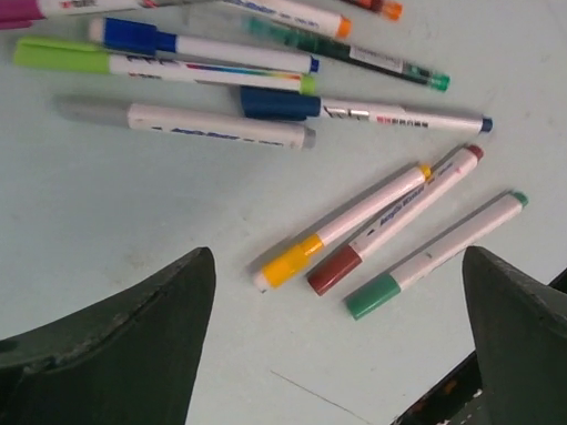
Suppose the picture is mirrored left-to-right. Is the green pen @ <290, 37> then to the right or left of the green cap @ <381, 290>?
right
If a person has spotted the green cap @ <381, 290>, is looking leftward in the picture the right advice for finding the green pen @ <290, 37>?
yes
